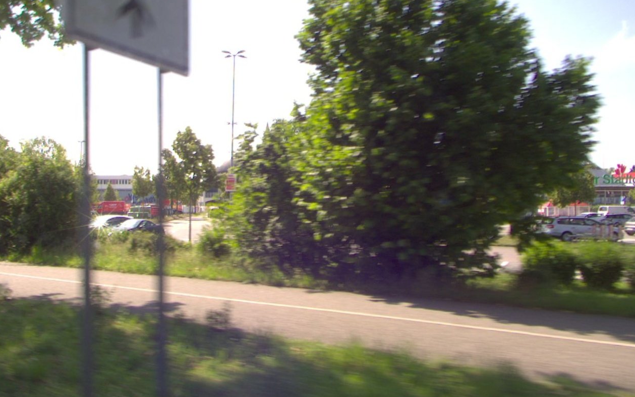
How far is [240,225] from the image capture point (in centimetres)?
1119

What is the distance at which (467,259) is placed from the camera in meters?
9.63

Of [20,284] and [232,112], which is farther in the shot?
[232,112]

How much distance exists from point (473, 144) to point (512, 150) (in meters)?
1.01

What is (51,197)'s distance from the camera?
15.4 m

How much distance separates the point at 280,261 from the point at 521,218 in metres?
5.10

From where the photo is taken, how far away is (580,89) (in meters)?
10.7

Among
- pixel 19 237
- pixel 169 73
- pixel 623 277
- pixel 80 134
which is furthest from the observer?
pixel 19 237

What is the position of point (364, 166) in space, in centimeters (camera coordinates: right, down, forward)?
(81, -55, 924)

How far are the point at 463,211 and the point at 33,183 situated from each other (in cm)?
1295

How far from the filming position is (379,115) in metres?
8.89

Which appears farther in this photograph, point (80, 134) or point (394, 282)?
point (394, 282)

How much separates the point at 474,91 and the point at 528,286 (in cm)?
349

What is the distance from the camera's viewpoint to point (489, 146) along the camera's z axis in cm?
952

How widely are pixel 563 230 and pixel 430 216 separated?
25.2 m

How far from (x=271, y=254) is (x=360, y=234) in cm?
275

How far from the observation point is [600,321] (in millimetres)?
7435

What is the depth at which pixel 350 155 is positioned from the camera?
30.2 ft

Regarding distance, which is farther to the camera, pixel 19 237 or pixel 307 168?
pixel 19 237

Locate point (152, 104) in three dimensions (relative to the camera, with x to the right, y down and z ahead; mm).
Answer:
(-1095, -602, 3219)

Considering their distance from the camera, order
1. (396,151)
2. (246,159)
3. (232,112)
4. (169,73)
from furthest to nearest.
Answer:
1. (232,112)
2. (246,159)
3. (396,151)
4. (169,73)

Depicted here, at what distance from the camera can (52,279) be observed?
10.3 meters

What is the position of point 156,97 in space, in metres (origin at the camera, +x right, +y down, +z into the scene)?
(-1.10, -0.67, 3.34)
